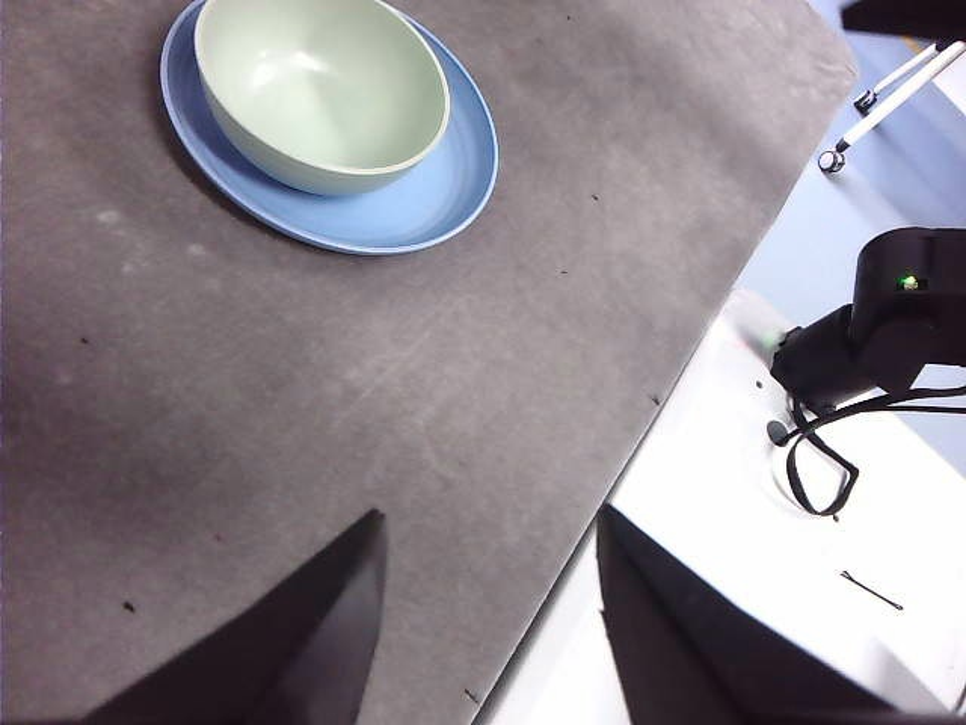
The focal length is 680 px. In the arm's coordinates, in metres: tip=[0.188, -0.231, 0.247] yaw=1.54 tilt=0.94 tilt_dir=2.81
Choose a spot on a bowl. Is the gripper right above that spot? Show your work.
Bowl: pixel (316, 83)
Going straight down, the gripper lands at: (306, 669)
Gap right in the picture ~ -0.044 m
Gap up in the picture ~ 0.337 m
Picture right, in the arm's axes = (cos(yaw), sin(yaw)) = (cos(1.54), sin(1.54)) = (0.031, 1.000)
Picture up, in the arm's axes = (-sin(yaw), cos(yaw)) = (-1.000, 0.031)
Move = gap right * picture right + gap up * picture up = -0.044 * (0.031, 1.000) + 0.337 * (-1.000, 0.031) = (-0.338, -0.034) m
Target = tip + move = (0.188, -0.231) + (-0.338, -0.034) = (-0.150, -0.265) m
Distance to move = sqrt((-0.338)**2 + (-0.034)**2) = 0.340 m
Lined up (within 0.02 m)? 0.340 >= 0.02, so no
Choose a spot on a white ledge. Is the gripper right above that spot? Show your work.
White ledge: pixel (710, 499)
Going straight down, the gripper lands at: (306, 669)
Gap right in the picture ~ 0.245 m
Gap up in the picture ~ 0.112 m
Picture right, in the arm's axes = (cos(yaw), sin(yaw)) = (cos(1.54), sin(1.54)) = (0.031, 1.000)
Picture up, in the arm's axes = (-sin(yaw), cos(yaw)) = (-1.000, 0.031)
Move = gap right * picture right + gap up * picture up = 0.245 * (0.031, 1.000) + 0.112 * (-1.000, 0.031) = (-0.104, 0.248) m
Target = tip + move = (0.188, -0.231) + (-0.104, 0.248) = (0.084, 0.017) m
Distance to move = sqrt((-0.104)**2 + 0.248**2) = 0.269 m
Lined up (within 0.02 m)? 0.269 >= 0.02, so no
